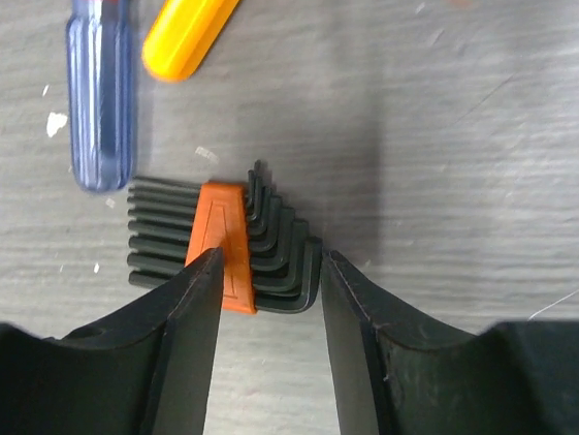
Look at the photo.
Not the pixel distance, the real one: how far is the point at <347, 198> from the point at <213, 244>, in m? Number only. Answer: 0.051
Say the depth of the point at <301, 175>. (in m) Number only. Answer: 0.142
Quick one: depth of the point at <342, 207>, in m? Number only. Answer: 0.143
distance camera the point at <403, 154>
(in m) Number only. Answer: 0.133
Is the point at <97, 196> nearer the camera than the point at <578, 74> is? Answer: No.
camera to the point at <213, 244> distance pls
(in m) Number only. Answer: 0.149
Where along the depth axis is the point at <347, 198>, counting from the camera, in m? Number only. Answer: 0.142
